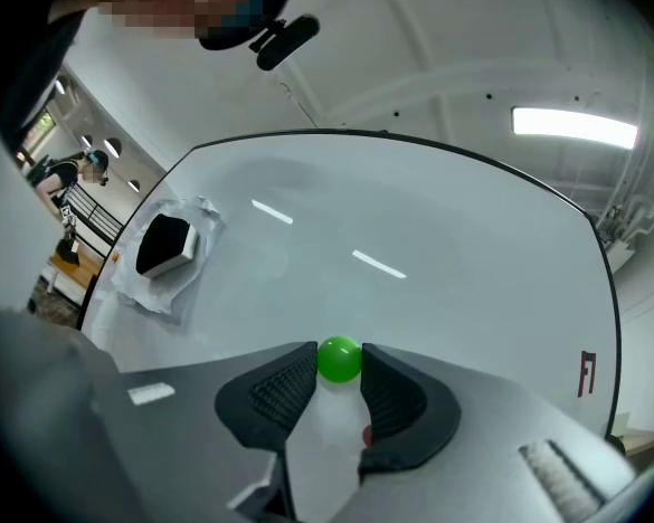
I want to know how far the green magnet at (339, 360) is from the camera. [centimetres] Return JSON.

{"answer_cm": 10}

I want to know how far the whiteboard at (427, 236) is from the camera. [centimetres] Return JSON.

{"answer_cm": 16}

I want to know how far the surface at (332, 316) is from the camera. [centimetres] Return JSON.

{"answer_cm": 14}

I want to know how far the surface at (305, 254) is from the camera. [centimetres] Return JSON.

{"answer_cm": 17}

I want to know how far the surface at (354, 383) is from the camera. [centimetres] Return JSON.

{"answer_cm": 11}

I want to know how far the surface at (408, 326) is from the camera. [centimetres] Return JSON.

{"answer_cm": 12}

